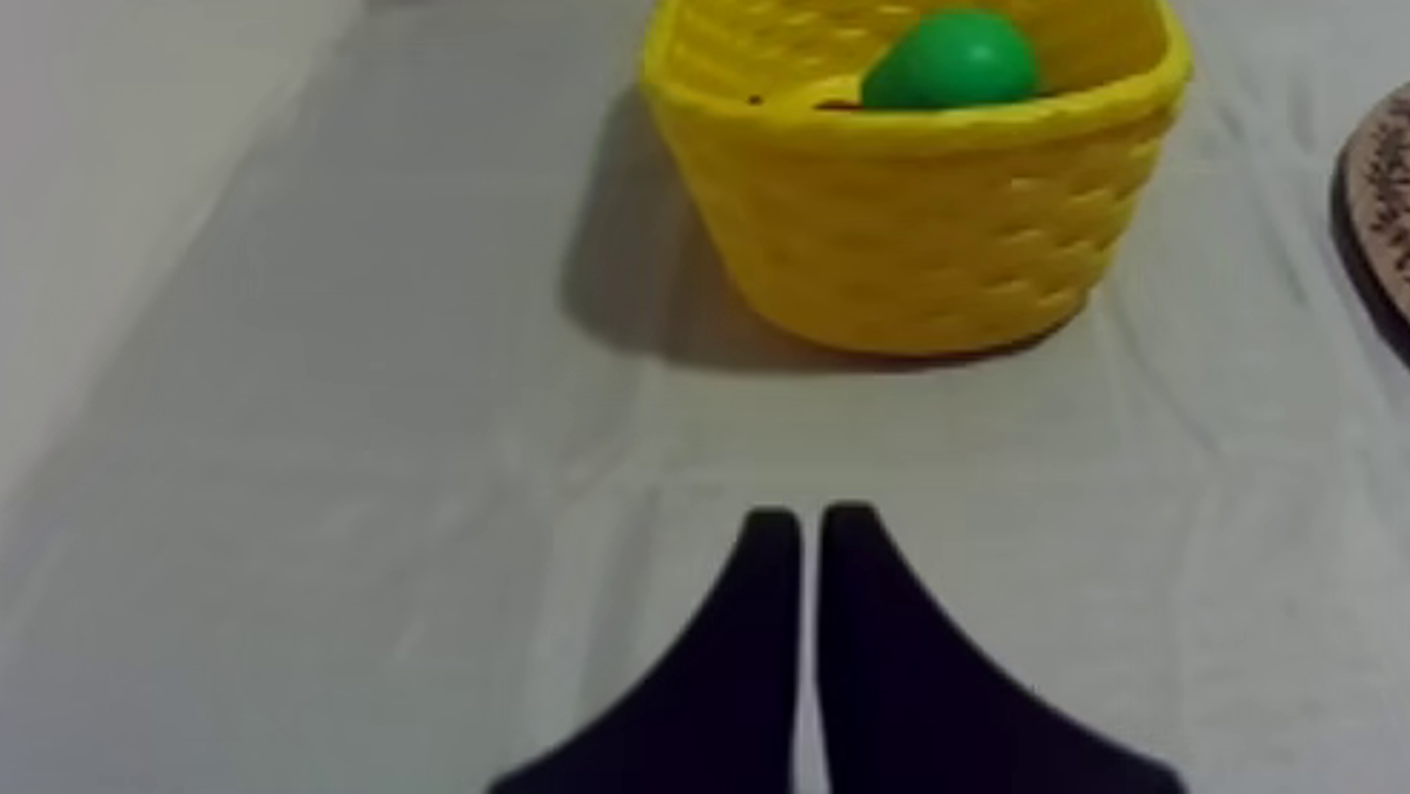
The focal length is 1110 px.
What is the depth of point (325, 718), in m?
0.296
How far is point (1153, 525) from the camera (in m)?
0.325
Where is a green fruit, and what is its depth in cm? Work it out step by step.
Pixel: (952, 64)
Edge pixels: (878, 60), (1038, 60)
Size in the image = 1038 − 878 = 160 px
Real size ≈ 6.9 cm
Depth = focal length × real size / size in the image = 1110 × 6.9 / 160 = 47.9 cm
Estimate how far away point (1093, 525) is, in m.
0.329
